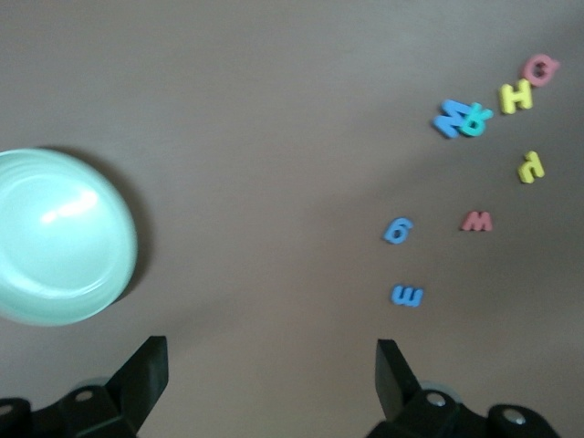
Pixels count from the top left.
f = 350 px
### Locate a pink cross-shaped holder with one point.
I don't see any pink cross-shaped holder in this image.

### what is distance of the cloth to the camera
The camera can't see the cloth from here.

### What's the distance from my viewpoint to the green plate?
About 16.0 inches from the camera.

